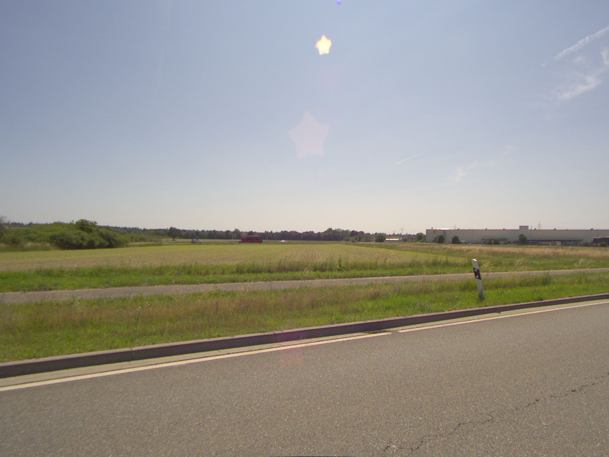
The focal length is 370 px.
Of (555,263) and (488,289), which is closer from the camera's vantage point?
(488,289)

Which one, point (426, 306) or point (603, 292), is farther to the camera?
point (603, 292)

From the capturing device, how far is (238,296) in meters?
8.22

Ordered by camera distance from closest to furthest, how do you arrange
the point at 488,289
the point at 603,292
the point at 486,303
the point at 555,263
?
the point at 486,303
the point at 488,289
the point at 603,292
the point at 555,263

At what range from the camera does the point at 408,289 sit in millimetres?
9858

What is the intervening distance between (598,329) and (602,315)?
1.52m

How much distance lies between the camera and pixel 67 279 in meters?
11.7

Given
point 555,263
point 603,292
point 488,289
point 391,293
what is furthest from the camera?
point 555,263

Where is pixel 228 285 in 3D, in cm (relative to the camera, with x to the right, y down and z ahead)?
(-240, 172, 1197)

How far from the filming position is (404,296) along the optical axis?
29.6ft

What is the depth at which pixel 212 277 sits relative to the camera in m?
13.0

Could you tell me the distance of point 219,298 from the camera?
7.97m

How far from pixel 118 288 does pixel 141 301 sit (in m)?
2.81

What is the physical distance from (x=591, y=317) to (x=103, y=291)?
11701 mm

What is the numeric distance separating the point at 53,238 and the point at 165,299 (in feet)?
203

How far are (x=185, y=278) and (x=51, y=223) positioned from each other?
6750 centimetres

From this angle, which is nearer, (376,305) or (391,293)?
(376,305)

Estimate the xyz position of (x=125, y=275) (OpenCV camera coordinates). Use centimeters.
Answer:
(-597, 152, 1266)

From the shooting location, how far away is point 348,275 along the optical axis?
15040mm

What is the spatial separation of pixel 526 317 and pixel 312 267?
31.3ft

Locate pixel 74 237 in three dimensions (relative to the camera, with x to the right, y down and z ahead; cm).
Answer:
(-3774, 136, 6257)

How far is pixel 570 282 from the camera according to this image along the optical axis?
40.4 ft

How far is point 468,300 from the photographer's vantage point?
8730 millimetres
